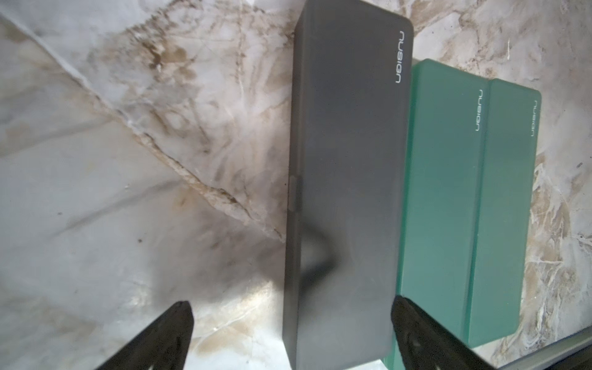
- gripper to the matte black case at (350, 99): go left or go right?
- From what I can see, right.
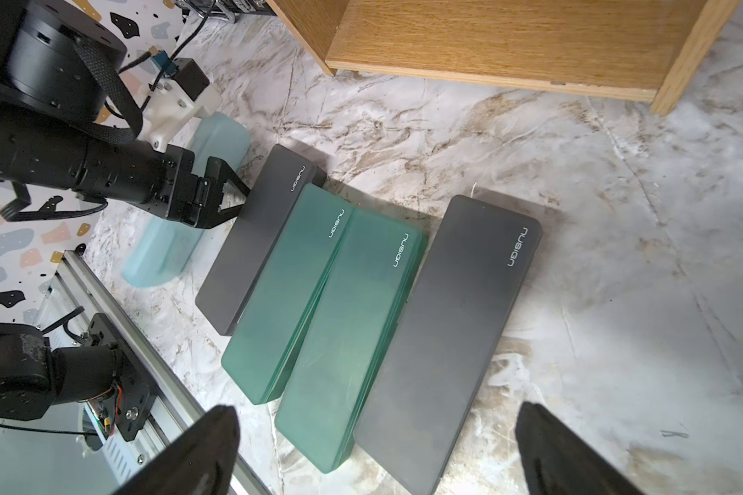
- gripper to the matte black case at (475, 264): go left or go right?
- From what I can see, right.
